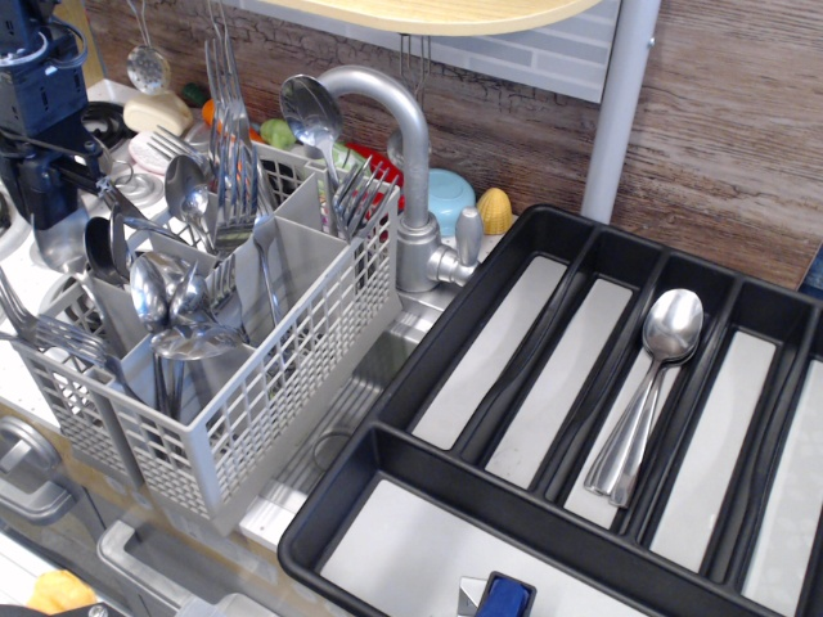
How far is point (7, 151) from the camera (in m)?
0.430
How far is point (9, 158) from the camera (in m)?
0.432
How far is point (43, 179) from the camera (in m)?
0.427
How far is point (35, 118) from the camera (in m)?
0.412
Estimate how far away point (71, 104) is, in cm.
43.1
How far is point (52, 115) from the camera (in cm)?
42.1
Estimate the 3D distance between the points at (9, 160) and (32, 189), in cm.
2.1
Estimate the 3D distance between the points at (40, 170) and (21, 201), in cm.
4.4
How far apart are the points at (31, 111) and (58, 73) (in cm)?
2.5
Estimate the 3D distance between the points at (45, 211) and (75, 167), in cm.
3.8
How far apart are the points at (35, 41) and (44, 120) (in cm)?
4.2
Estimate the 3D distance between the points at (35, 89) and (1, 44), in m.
0.027
